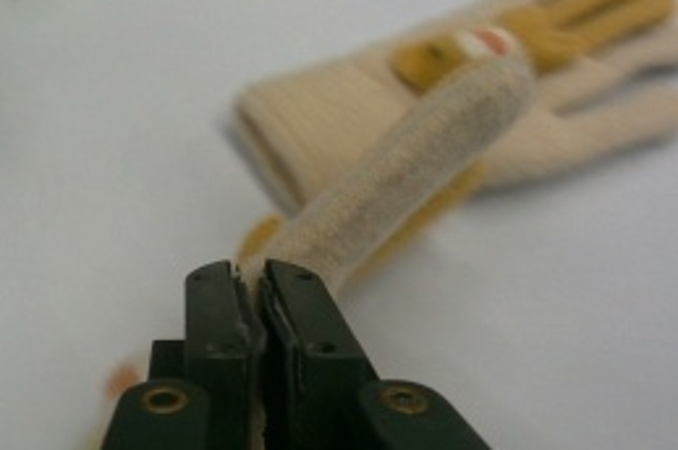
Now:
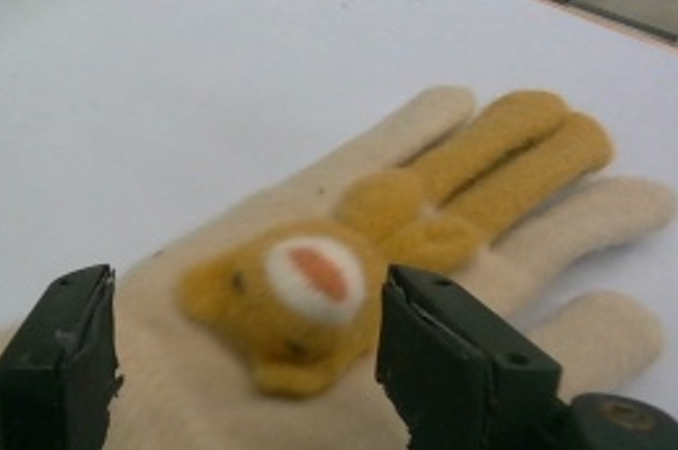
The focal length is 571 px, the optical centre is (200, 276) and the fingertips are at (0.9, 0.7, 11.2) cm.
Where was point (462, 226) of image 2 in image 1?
[574, 38]
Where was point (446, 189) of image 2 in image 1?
[562, 21]
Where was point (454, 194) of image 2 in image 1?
[568, 24]
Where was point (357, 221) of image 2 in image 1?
[508, 29]
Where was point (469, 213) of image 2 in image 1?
[579, 34]
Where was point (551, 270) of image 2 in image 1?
[632, 72]
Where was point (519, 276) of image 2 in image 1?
[609, 70]
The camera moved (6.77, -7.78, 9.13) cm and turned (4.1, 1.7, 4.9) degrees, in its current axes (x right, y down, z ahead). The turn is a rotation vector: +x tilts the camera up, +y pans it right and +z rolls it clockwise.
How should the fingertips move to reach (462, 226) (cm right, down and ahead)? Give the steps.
In image 1: (574, 38)
Lens distortion: small
Corrected for the turn = (574, 38) rotated by (-4.1, -1.7, -4.9) degrees = (521, 60)
Shift in y = 60 - 226 = -166 px
Pixels from centre = 60 - 276 = -216 px
Depth = (focal length · move down - pixels from centre · move ahead) / shift = (571 · (-7.78) - (-216) · 9.13) / (-166) = (-4442.38 - (-1972.08)) / (-166) = -2470.3 / (-166) = 14.9 cm
Right of the camera = (x - centre x) · depth / focal length = (462 - 200) · 14.9 / 571 = 6.8 cm
Down from the camera = (y - centre y) · depth / focal length = (226 - 276) · 14.9 / 571 = -1.3 cm
Offset = (right, down, depth) - fingertips = (6.8, -1.3, 14.9) - (0.9, 0.7, 11.2) = (5.9, -2.0, 3.7) cm
Would the fingertips close on that exact spot? no
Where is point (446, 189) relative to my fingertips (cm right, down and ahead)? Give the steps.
In image 1: (562, 21)
Lens distortion: small
Corrected for the turn = (562, 21) rotated by (-4.1, -1.7, -4.9) degrees = (508, 45)
Shift in y = 45 - 189 = -144 px
Pixels from centre = 45 - 276 = -231 px
Depth = (focal length · move down - pixels from centre · move ahead) / shift = (571 · (-7.78) - (-231) · 9.13) / (-144) = (-4442.38 - (-2109.03)) / (-144) = -2333.35 / (-144) = 16.2 cm
Right of the camera = (x - centre x) · depth / focal length = (446 - 200) · 16.2 / 571 = 7.0 cm
Down from the camera = (y - centre y) · depth / focal length = (189 - 276) · 16.2 / 571 = -2.5 cm
Offset = (right, down, depth) - fingertips = (7.0, -2.5, 16.2) - (0.9, 0.7, 11.2) = (6.1, -3.2, 5.0) cm
Would the fingertips close on that exact spot? no
